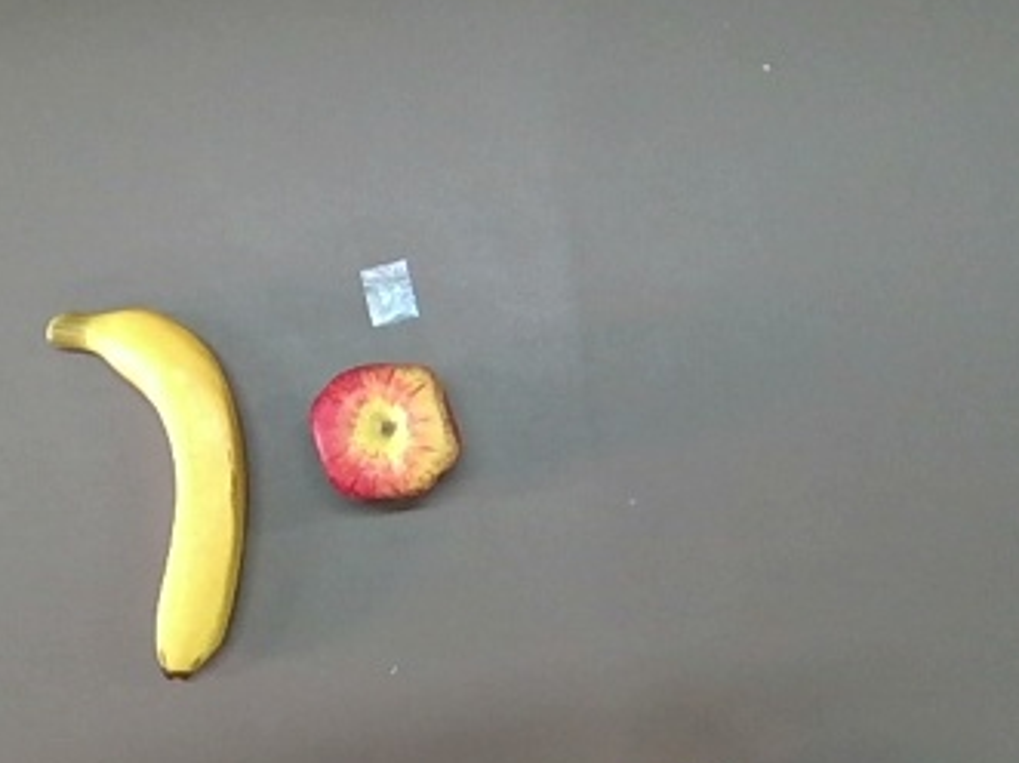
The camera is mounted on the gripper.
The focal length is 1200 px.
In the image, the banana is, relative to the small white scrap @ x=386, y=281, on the left.
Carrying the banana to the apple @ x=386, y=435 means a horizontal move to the right in the frame.
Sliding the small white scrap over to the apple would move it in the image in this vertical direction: down.
